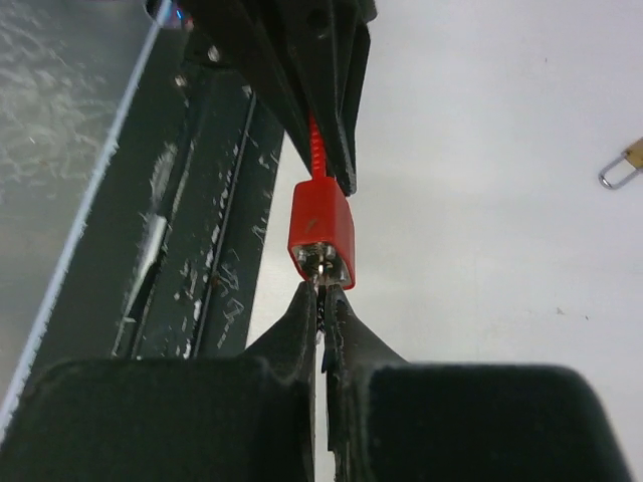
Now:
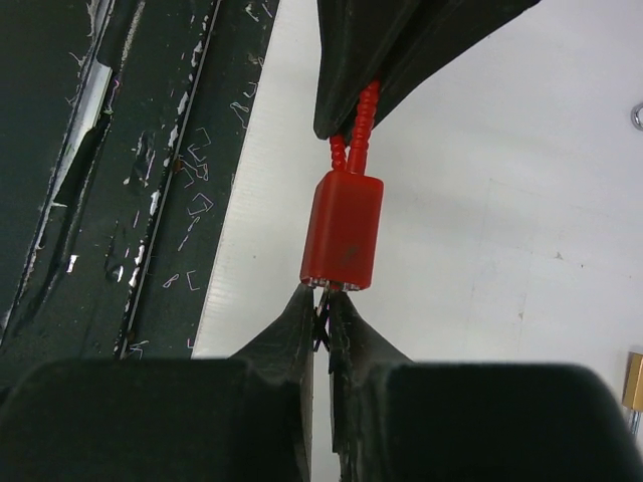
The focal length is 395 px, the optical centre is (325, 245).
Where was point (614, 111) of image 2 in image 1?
[581, 178]
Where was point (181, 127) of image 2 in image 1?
[216, 251]
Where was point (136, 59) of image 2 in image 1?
[182, 209]
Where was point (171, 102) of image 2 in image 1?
[207, 235]
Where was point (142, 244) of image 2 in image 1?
[189, 343]
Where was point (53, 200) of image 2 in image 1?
[126, 316]
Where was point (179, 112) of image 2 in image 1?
[213, 241]
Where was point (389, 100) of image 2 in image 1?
moved
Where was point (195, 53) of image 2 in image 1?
[222, 198]
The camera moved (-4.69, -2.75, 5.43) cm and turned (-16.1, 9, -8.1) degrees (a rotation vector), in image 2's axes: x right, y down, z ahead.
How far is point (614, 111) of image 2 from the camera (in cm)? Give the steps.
Match in image 1: (581, 178)
Lens distortion: small
Corrected for the turn = (581, 178) rotated by (16.1, -9, 8.1) degrees = (530, 100)
Disparity in x = 530 - 614 = -84 px
Pixels from centre = 530 - 325 = 205 px
Depth = (focal length * move right - pixels from centre * move ahead) / disparity = (395 * (-4.69) - 205 * 5.43) / (-84) = (-1852.55 - 1113.15) / (-84) = -2965.7 / (-84) = 35.3 cm
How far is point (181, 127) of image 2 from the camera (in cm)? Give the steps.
Match in image 1: (216, 251)
Lens distortion: small
Corrected for the turn = (216, 251) rotated by (16.1, -9, 8.1) degrees = (148, 112)
Disparity in x = 148 - 181 = -33 px
Pixels from centre = 148 - 325 = -177 px
Depth = (focal length * move right - pixels from centre * move ahead) / disparity = (395 * (-4.69) - (-177) * 5.43) / (-33) = (-1852.55 - (-961.11)) / (-33) = -891.44 / (-33) = 27.0 cm
